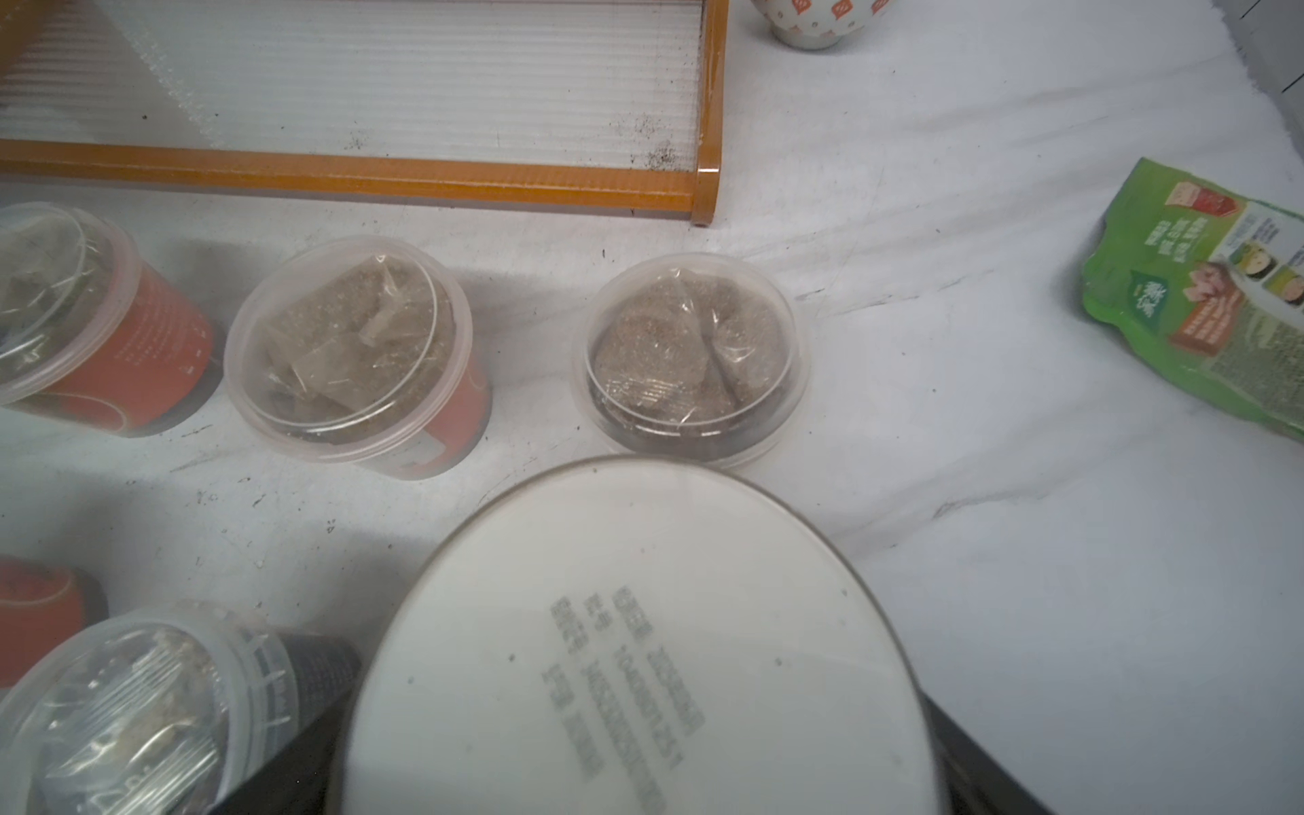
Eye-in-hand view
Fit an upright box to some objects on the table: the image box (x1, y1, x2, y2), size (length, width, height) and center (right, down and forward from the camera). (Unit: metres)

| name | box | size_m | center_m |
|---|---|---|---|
| plastic cup with lid | [225, 236, 490, 480] | [0.075, 0.074, 0.062] | [-0.103, -0.011, 0.178] |

